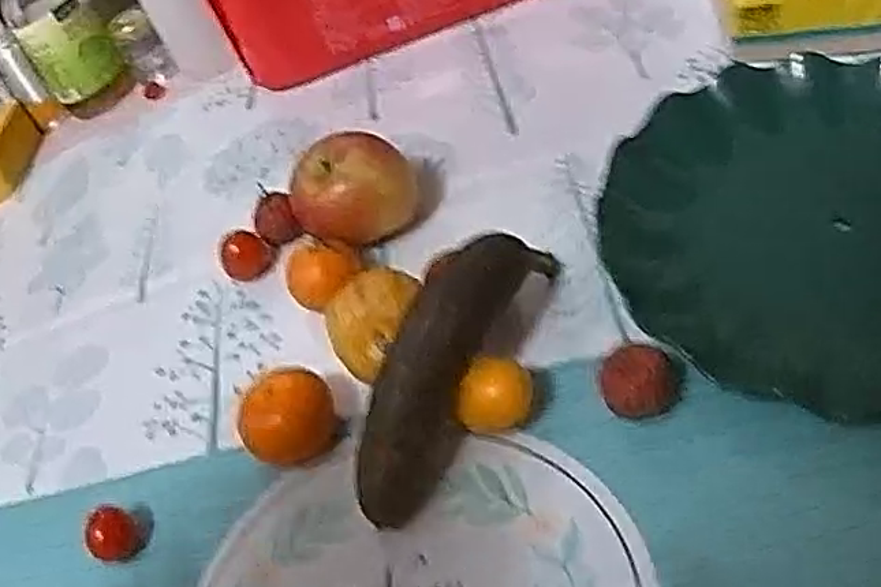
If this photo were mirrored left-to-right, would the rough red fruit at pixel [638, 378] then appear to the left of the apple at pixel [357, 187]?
yes
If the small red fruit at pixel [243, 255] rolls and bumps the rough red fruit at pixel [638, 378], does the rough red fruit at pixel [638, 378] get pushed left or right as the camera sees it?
right
